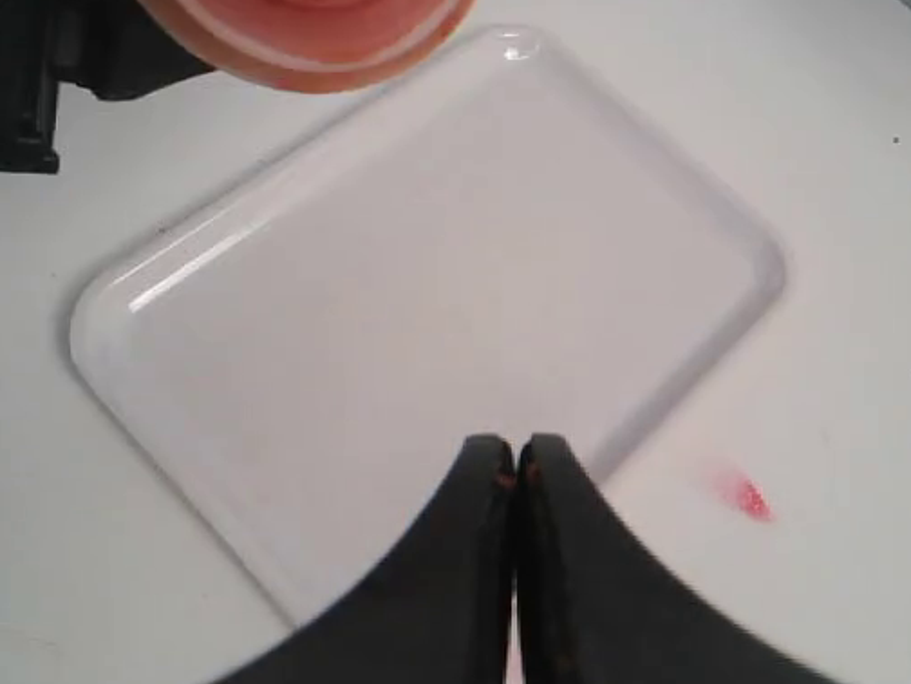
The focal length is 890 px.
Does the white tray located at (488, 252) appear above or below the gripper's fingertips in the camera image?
In the camera image, the white tray located at (488, 252) is above the gripper's fingertips.
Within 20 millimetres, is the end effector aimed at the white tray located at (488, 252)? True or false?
false
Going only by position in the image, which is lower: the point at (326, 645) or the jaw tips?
The point at (326, 645) is lower in the image.
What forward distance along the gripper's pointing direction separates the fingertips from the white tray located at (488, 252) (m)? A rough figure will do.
0.27 metres ahead.
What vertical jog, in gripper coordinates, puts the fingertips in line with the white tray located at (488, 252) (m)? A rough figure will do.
It's 0.05 metres down.
